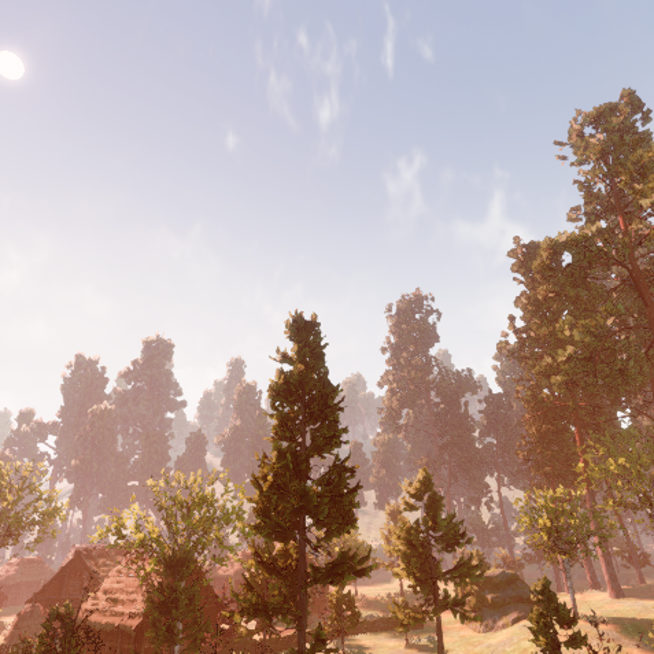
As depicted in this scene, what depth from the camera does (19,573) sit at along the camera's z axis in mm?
65494

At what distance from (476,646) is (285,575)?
70.1 feet

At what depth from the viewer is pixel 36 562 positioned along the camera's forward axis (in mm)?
68744

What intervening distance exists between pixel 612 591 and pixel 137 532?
47223mm

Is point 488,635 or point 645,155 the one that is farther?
point 645,155

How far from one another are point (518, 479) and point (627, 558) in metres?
17.0

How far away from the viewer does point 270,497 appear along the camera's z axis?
25811 mm

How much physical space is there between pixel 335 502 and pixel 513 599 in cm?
2562

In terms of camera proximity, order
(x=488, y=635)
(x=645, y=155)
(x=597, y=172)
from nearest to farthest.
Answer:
(x=488, y=635) < (x=645, y=155) < (x=597, y=172)

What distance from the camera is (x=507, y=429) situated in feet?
239

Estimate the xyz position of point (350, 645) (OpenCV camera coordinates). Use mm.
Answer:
(2105, 28626, 37714)

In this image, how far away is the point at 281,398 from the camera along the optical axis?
2809cm

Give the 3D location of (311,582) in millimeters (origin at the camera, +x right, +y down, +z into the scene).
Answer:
(-797, 13816, 22847)

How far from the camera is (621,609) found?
39.0 metres

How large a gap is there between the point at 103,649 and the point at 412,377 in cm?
5757

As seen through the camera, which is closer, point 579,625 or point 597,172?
point 579,625

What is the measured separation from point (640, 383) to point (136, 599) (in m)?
53.2

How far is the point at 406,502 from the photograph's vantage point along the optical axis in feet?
111

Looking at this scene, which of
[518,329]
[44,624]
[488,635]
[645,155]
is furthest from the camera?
[518,329]

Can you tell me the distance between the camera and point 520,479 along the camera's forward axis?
69.8m

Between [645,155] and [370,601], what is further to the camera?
[370,601]

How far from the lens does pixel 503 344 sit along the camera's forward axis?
183ft

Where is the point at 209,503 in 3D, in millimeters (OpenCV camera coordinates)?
(-8666, 13201, 31661)
